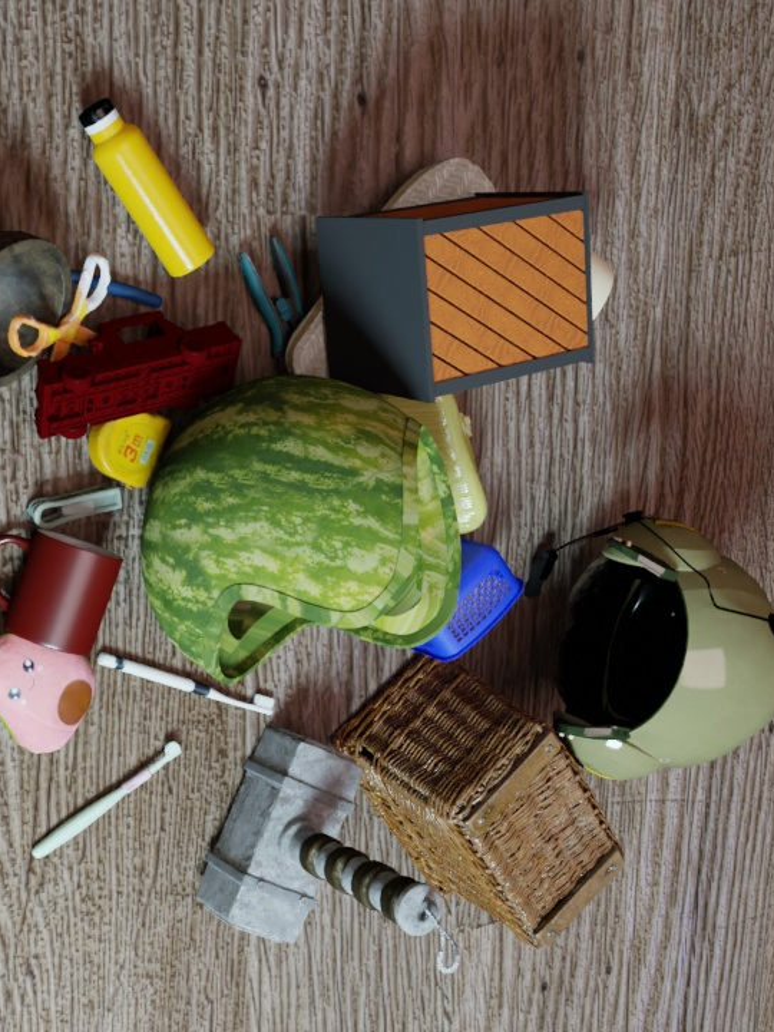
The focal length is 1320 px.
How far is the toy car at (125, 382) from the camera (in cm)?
104.1
